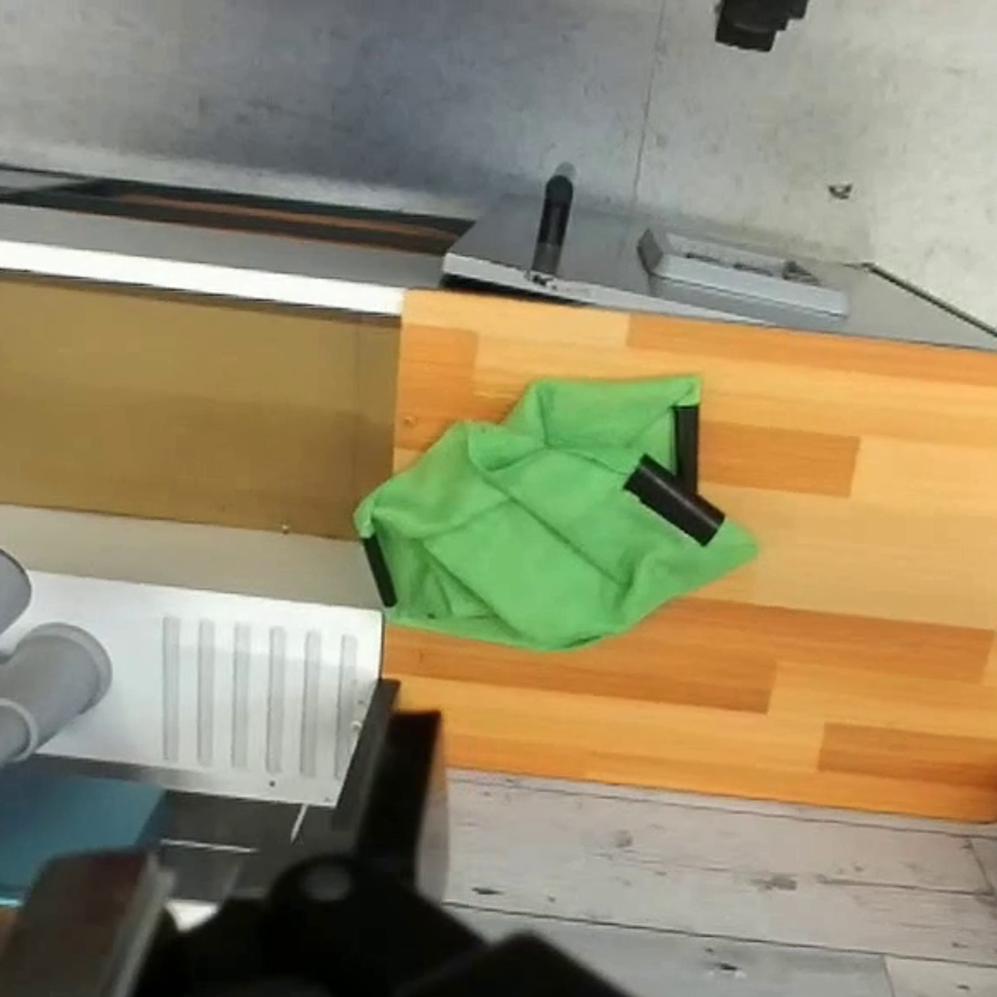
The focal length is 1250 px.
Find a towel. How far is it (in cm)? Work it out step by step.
Pixel: (536, 519)
Edge pixels: (511, 409), (593, 643)
Apparent size = sqrt((593 - 511)^2 + (643 - 409)^2) = 248 px
Actual size: about 11.4 cm
Depth = focal length * actual size / apparent size = 1250 * 11.4 / 248 = 57.5 cm
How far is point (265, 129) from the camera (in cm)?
107.5
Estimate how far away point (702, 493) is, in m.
0.589
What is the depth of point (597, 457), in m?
0.565
